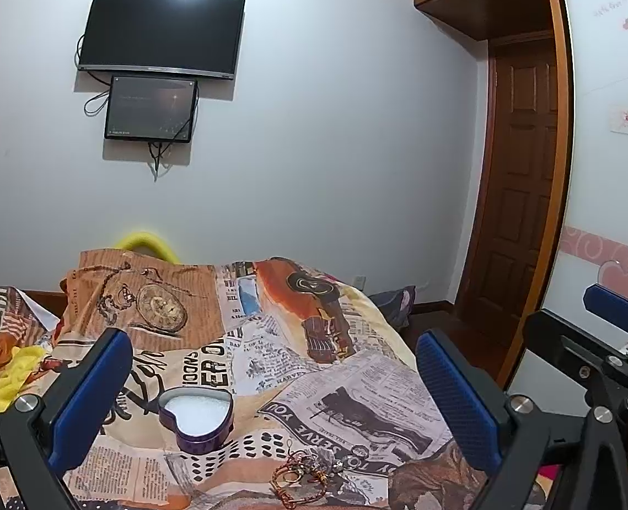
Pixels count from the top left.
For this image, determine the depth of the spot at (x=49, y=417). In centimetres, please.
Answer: 5.6 cm
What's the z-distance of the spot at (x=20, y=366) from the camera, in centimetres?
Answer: 42.8 cm
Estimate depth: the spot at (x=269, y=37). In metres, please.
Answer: 1.422 m
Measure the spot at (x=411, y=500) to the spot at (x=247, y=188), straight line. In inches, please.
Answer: 60.1 in
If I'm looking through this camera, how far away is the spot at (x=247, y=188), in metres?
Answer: 1.610 m
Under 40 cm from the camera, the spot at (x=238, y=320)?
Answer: No
